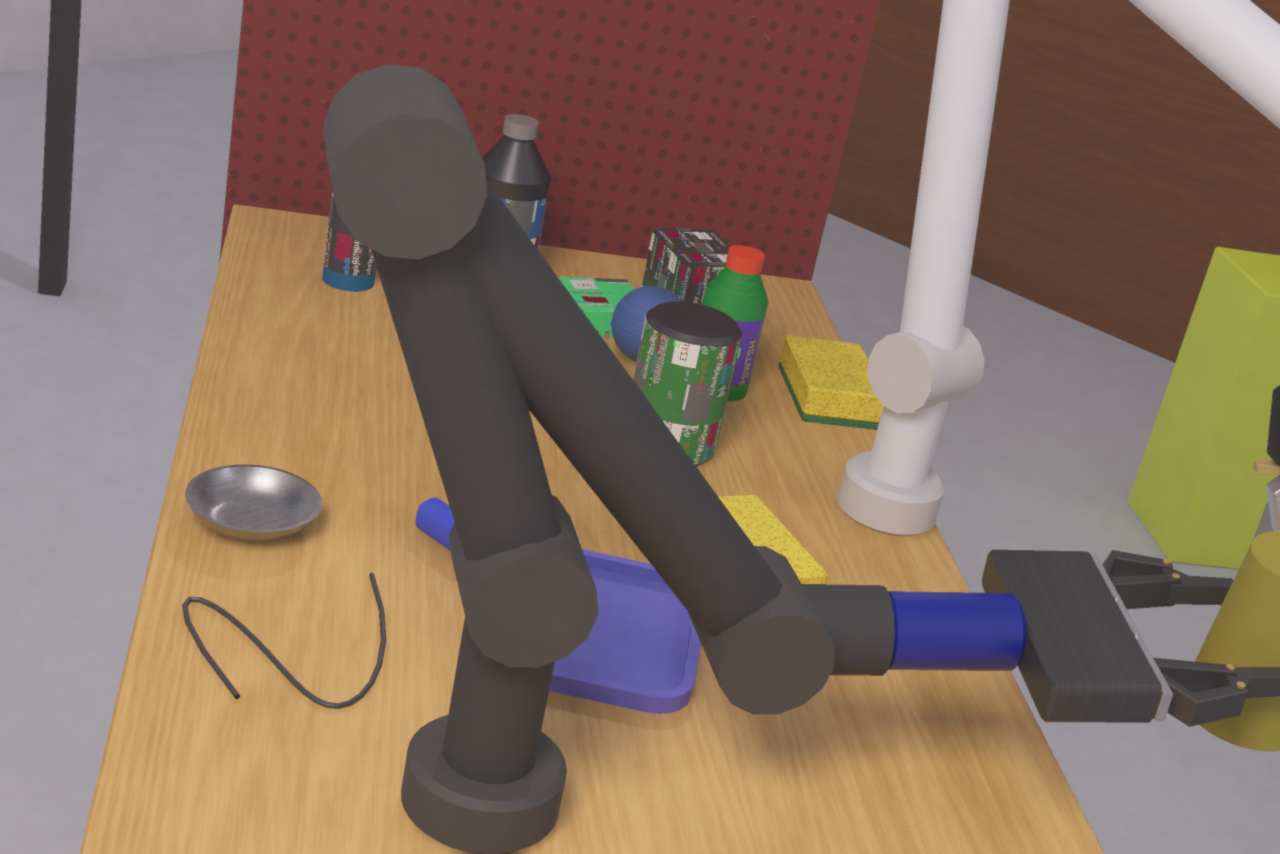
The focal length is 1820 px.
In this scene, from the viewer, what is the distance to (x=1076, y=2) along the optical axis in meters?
4.326

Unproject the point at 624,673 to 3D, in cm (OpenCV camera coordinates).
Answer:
(-1.0, 15.2, 112.2)

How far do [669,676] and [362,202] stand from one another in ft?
1.492

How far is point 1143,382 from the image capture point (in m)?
4.229

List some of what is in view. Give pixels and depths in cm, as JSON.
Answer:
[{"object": "sponge", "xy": [830, 382], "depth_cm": 151.3}]

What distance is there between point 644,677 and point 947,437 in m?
2.701

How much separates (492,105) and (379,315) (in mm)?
297

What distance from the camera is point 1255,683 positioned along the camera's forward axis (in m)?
1.006

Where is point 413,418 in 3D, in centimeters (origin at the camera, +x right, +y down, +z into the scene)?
(-17.2, -0.6, 138.3)

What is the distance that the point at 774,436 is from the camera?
1473 millimetres

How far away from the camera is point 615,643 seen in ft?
3.775

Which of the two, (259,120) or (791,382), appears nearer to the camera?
(791,382)

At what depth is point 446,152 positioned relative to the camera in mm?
772

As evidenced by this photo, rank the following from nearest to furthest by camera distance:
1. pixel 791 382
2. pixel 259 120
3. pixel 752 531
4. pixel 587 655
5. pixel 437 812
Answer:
1. pixel 437 812
2. pixel 587 655
3. pixel 752 531
4. pixel 791 382
5. pixel 259 120

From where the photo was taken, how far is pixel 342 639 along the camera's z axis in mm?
1104

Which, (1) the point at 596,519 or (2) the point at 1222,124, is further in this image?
(2) the point at 1222,124

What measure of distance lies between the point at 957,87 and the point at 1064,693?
465 millimetres

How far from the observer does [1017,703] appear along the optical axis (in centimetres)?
118.2
